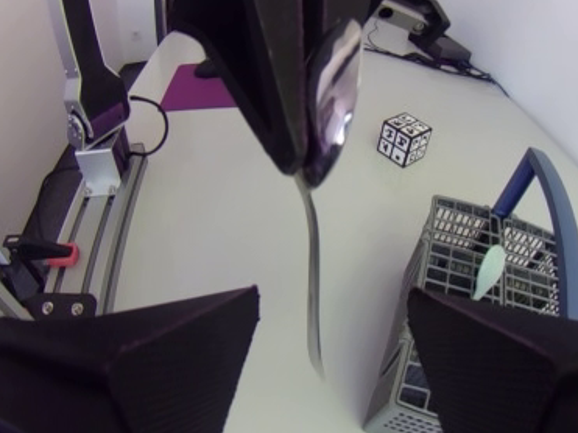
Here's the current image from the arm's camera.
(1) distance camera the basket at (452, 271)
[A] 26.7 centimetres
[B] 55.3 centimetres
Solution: A
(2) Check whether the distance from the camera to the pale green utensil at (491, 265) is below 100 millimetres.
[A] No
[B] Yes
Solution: A
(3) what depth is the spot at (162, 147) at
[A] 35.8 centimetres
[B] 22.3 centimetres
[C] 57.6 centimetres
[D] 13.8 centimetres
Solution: C
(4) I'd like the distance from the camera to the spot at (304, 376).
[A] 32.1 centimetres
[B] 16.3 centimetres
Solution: A
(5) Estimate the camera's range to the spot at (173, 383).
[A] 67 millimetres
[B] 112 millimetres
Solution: A
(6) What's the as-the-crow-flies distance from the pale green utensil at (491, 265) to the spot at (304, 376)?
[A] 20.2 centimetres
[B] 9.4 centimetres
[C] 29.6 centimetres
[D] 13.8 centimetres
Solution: A
